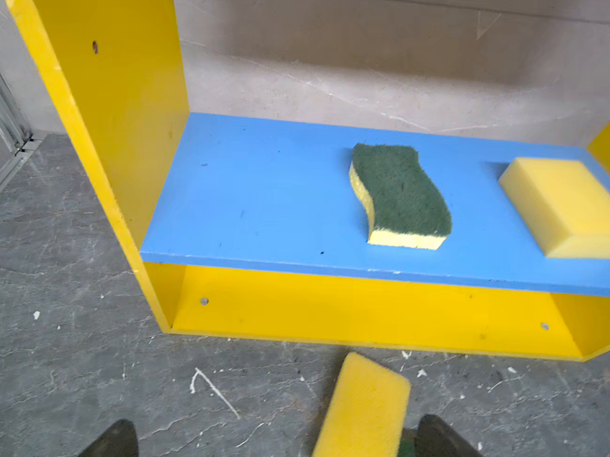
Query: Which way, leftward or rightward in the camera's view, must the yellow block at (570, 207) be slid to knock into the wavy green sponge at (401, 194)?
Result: leftward
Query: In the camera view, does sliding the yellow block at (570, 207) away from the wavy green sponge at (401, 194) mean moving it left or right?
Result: right
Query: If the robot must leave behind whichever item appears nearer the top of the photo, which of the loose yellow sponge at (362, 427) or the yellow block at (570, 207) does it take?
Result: the loose yellow sponge
